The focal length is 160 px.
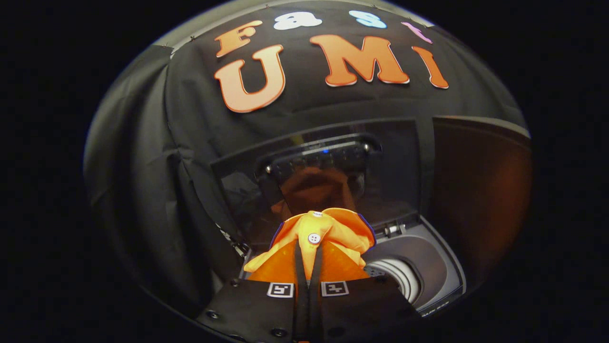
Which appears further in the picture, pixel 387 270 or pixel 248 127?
pixel 248 127

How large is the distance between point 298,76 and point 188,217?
0.858 metres

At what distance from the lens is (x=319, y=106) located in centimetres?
52.2

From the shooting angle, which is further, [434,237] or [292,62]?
[292,62]

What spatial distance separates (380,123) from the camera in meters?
0.212

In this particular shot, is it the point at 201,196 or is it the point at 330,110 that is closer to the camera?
the point at 330,110

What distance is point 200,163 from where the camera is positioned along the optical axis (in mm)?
628

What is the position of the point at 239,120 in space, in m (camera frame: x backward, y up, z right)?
(-0.571, 0.278, -0.293)

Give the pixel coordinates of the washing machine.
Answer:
(439, 286)

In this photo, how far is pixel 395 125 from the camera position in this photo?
21.0 centimetres

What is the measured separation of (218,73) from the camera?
46.9 cm

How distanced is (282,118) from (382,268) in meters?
0.609

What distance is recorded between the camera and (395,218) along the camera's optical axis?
243 millimetres

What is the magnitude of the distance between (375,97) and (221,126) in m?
0.659

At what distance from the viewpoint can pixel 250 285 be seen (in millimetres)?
61

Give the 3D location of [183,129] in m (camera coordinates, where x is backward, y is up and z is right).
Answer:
(-0.565, 0.279, -0.633)

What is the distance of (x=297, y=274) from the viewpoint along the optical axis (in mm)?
83

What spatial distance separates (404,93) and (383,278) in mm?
716
